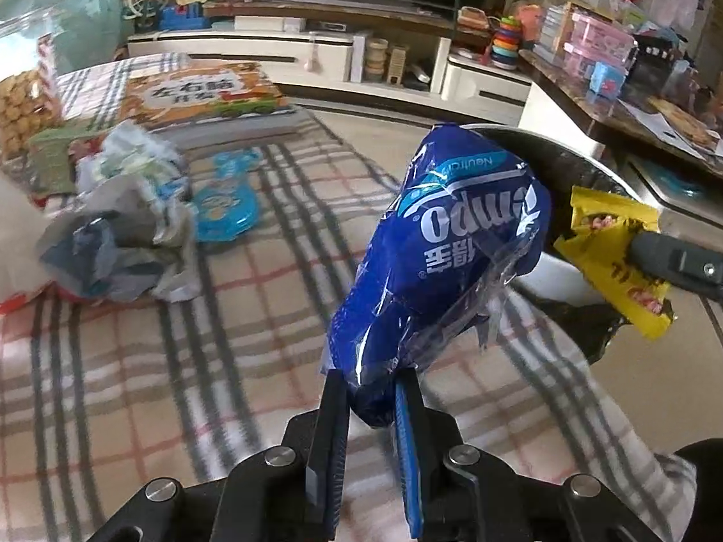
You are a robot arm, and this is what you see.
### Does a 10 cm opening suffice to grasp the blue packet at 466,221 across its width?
yes

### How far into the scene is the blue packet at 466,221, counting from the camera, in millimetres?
118 mm

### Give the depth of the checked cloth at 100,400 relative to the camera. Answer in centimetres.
14.2 cm

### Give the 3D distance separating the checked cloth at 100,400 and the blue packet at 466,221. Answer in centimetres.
17.0 cm

